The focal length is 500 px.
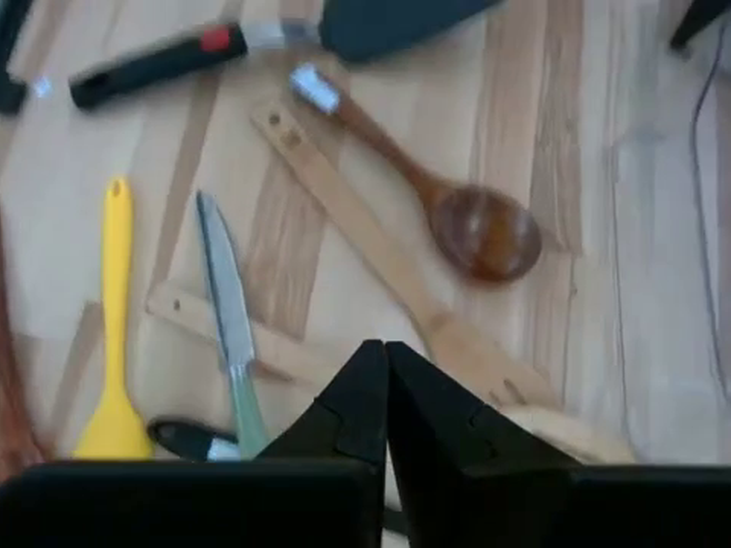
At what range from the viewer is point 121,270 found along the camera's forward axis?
0.291m

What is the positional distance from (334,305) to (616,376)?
182 mm

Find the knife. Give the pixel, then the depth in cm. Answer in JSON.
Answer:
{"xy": [227, 312], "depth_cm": 29.1}

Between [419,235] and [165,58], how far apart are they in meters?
0.200

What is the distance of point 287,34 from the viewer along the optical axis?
1.147ft

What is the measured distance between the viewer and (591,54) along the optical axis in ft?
1.234

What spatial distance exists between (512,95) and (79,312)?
12.74 inches

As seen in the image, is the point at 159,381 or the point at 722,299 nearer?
the point at 159,381

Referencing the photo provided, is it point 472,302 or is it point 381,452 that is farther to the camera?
point 472,302

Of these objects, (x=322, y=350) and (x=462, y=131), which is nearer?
(x=322, y=350)

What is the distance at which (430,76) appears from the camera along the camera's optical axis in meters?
0.356

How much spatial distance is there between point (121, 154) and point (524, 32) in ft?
0.991

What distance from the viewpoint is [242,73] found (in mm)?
340

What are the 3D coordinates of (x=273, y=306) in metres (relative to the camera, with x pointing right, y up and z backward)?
(-0.057, -0.020, -0.303)

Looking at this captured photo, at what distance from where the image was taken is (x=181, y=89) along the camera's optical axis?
1.090 feet

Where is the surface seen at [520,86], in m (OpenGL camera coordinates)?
(0.111, 0.135, -0.362)

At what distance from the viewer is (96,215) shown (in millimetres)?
304

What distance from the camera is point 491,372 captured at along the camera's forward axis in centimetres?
30.2
